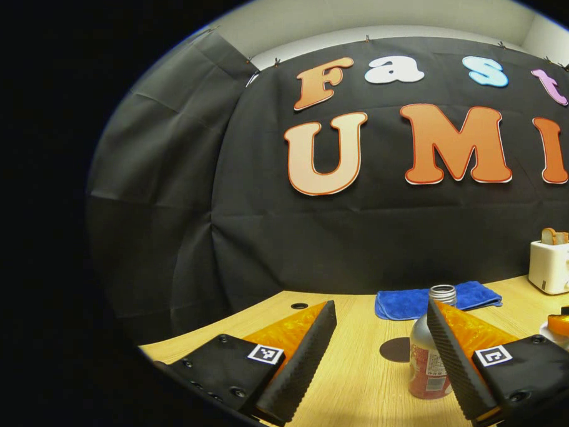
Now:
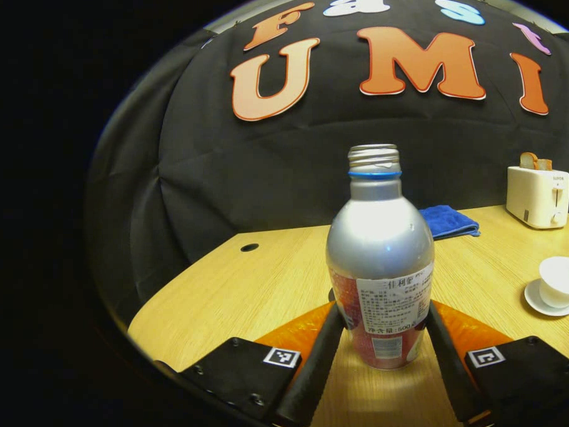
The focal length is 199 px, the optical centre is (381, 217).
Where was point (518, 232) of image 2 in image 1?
[535, 299]
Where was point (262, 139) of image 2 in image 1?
[316, 214]
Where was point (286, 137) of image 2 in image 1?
[340, 216]
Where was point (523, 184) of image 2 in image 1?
[542, 259]
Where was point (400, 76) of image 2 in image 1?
[439, 164]
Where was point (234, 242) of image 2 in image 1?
[282, 298]
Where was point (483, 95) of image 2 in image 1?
[509, 177]
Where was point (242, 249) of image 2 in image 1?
[291, 306]
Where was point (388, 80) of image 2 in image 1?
[429, 168]
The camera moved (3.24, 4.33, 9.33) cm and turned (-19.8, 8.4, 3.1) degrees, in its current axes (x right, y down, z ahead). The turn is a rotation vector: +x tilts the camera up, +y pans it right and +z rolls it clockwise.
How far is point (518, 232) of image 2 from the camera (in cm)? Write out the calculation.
Match in image 1: (535, 299)
Lens distortion: too large to triangulate
Estimated depth ≈ 39.8 cm
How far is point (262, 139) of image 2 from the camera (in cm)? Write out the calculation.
Match in image 1: (316, 214)
Lens distortion: too large to triangulate
Estimated depth ≈ 42.0 cm
